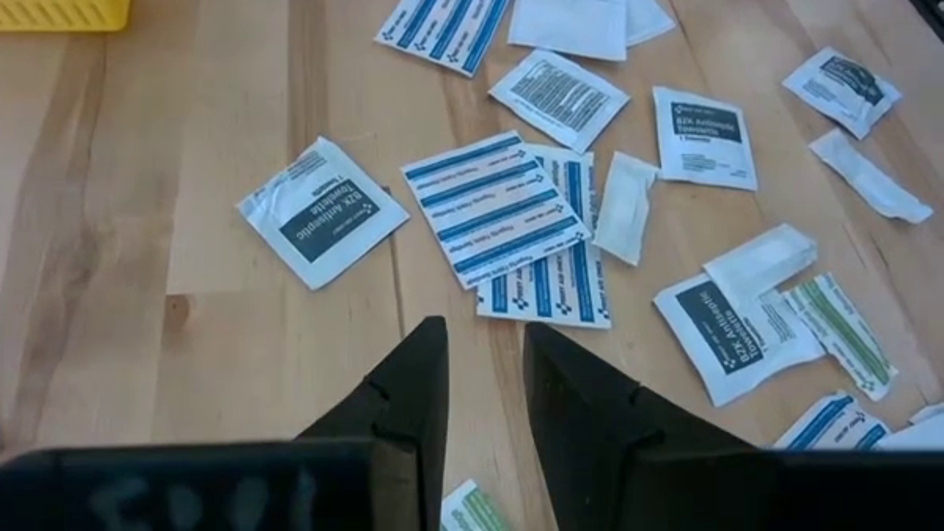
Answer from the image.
Prompt: As seen from the camera, a string stretched from the green-printed strip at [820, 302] to the gripper would run in which direction, right or left?
[A] right [B] left
Response: [B] left

Prompt: If you slide a sheet of paper down over the printed photo from its top edge, which of the knuckle bandage packet at [506, 222] or the green-printed strip gets hidden first?
[A] the green-printed strip [B] the knuckle bandage packet
Response: [B] the knuckle bandage packet

Prompt: Which way would a fan aimed from the green-printed strip at the knuckle bandage packet at [506, 222] push the air, right or left as seen by the camera?
[A] right [B] left
Response: [B] left

